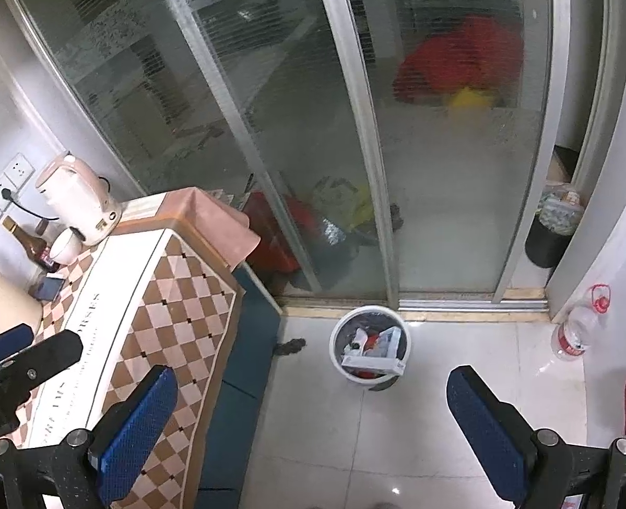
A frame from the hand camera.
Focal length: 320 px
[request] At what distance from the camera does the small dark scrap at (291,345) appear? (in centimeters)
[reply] approx. 141.7 centimeters
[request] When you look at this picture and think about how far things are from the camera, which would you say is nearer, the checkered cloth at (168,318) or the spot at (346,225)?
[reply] the checkered cloth at (168,318)
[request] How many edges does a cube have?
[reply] 12 edges
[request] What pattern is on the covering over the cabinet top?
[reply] Brown and white checks
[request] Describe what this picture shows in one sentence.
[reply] A gripper's view of a tiled floor with a bin holding some rubbish, in front of sliding glass doors, beside a cabinet with a kettle and a bottle on top.
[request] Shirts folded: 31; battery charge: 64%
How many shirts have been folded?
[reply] 31 shirts
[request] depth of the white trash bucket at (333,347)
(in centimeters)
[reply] approx. 106.5 centimeters
